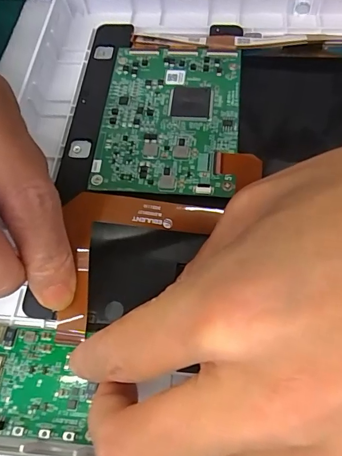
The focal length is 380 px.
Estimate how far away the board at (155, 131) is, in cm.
19.7
